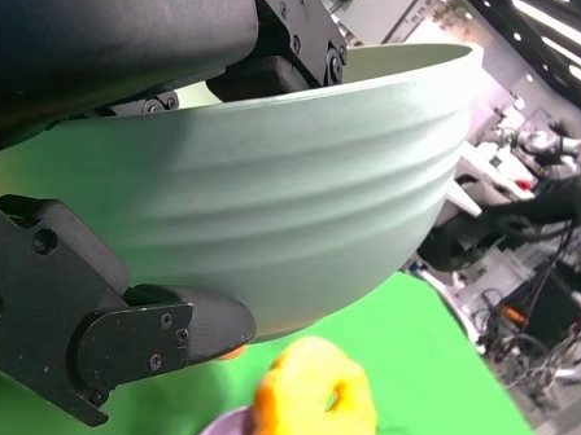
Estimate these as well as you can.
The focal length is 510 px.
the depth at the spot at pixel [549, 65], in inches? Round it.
201 inches.

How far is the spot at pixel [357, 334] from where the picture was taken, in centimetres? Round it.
Roughly 58 centimetres from the viewpoint.

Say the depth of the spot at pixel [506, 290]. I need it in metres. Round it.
About 2.62 metres from the camera.

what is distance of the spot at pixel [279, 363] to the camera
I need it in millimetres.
Somewhere near 359 millimetres.

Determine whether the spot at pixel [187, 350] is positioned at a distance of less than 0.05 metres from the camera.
Nope.

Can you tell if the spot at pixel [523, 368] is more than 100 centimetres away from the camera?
Yep.

